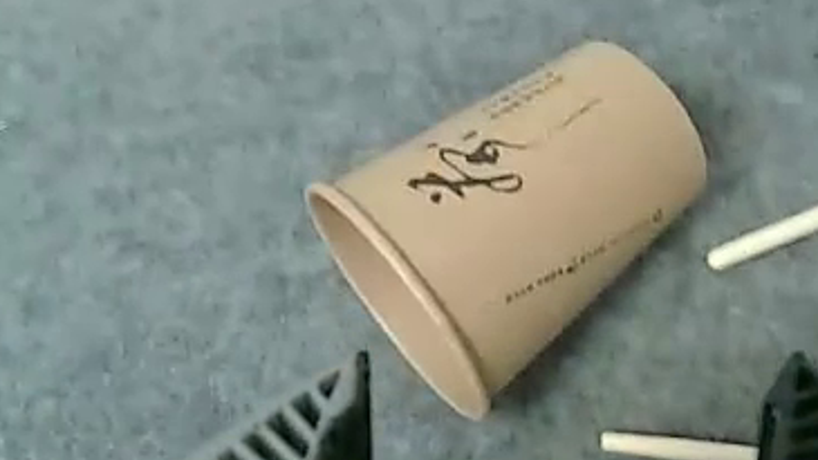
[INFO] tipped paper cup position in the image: (512, 221)
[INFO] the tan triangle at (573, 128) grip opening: Not in the image.
